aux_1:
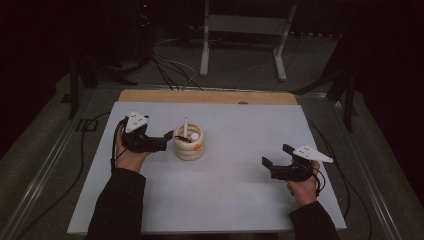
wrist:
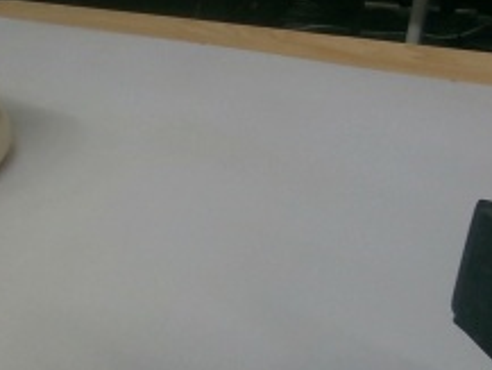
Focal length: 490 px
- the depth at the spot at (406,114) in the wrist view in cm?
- Roughly 33.7 centimetres
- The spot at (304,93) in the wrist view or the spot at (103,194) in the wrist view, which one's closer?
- The spot at (103,194) in the wrist view
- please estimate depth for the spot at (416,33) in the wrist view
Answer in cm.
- Roughly 164.5 centimetres
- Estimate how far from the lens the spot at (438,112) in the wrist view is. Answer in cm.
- Roughly 33.9 centimetres
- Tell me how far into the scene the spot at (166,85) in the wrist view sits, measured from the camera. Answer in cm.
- Roughly 38.2 centimetres
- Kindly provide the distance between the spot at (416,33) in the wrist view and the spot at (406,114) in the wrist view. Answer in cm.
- Roughly 143.8 centimetres
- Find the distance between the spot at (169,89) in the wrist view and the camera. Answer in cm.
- Roughly 37.5 centimetres
